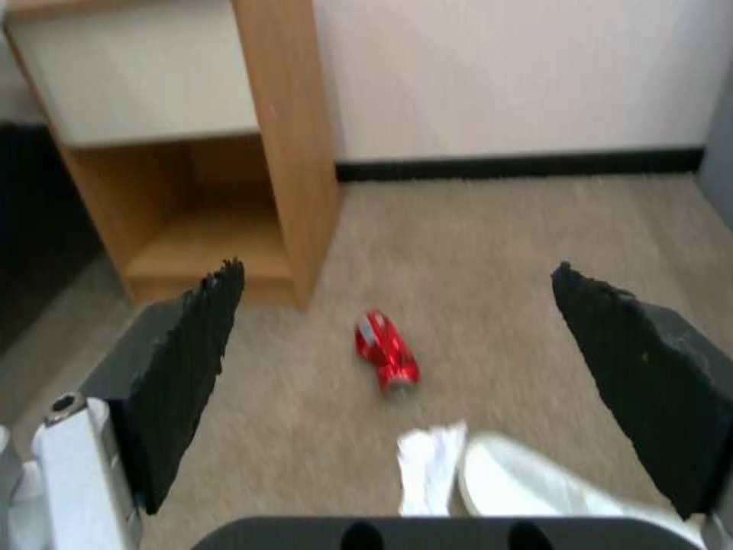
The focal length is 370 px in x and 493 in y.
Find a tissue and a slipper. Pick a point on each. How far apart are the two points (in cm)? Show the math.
Tissue: at (428, 466), depth ≈ 48.8 cm
Slipper: at (527, 481), depth ≈ 43.6 cm
Difference in the image plane ≈ 10.8 cm
Depth difference = 48.8 - 43.6 = 5.2 cm
Straight-line distance = sqrt(difference in the image plane^2 + depth difference^2) = sqrt(10.8^2 + 5.2^2) = 12.0 cm
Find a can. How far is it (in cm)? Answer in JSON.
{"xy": [386, 356], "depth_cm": 57.6}
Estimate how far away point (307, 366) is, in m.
0.64
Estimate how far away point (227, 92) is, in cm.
53.8
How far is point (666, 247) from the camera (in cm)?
70.9
